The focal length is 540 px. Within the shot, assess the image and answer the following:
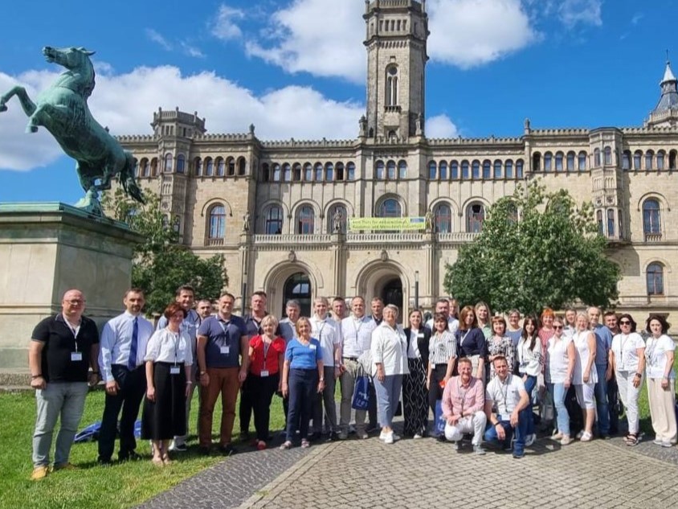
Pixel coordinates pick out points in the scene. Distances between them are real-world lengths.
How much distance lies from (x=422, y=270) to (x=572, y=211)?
1238 centimetres

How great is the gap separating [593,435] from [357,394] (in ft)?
14.3

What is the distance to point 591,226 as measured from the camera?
119 ft

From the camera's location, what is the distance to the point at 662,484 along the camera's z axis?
22.4 feet

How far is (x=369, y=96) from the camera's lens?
5172 centimetres

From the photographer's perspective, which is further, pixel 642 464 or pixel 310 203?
pixel 310 203

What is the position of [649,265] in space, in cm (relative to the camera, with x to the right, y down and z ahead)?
(2560, 93, 4410)

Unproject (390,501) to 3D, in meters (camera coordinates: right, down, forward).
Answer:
(0.57, 2.75, 6.06)

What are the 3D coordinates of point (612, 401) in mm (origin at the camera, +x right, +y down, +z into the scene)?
(5356, 2878, 10494)

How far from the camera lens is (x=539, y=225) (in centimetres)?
3148

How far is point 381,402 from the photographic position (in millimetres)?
9209

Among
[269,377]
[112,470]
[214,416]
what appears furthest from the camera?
[214,416]

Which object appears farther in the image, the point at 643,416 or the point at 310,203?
the point at 310,203

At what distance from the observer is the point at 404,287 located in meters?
43.4

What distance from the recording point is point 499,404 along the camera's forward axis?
28.3 ft

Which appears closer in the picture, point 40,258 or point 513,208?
point 40,258

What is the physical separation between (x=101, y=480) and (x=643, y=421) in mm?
10004

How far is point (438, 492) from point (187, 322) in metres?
4.56

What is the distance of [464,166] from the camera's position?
48342 mm

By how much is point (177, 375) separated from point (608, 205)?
44.6 metres

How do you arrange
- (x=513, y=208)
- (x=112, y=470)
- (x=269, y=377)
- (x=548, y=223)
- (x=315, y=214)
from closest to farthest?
(x=112, y=470) → (x=269, y=377) → (x=548, y=223) → (x=513, y=208) → (x=315, y=214)

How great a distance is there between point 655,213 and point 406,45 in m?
26.8

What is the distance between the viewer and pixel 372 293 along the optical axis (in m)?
45.2
